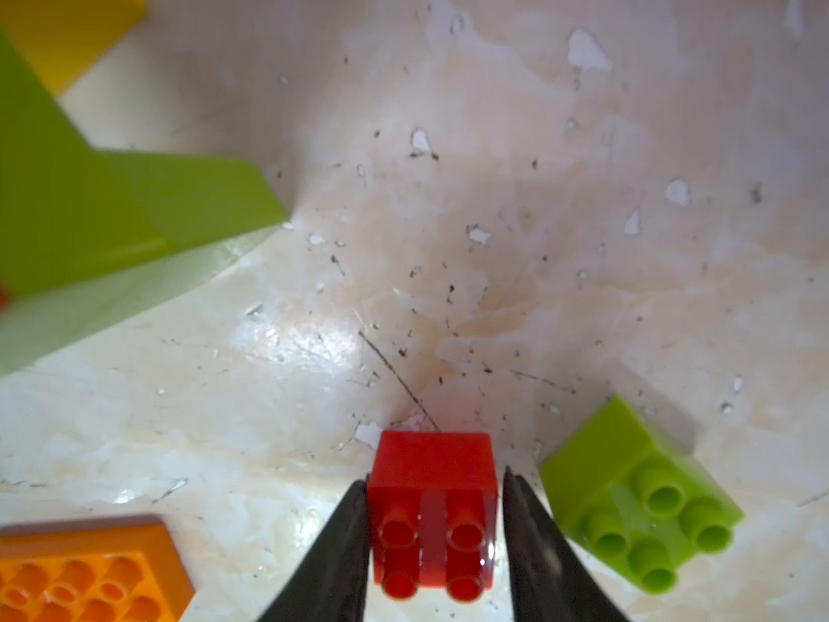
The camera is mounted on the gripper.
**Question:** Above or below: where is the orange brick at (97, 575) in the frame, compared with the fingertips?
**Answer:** below

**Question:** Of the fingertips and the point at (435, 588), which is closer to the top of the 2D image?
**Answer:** the fingertips

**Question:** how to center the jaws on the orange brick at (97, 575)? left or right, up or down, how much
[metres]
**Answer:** left: 0.106 meters / down: 0.033 meters

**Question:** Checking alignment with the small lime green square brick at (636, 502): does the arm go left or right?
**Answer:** right

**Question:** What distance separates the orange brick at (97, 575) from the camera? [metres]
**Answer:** about 0.109 meters

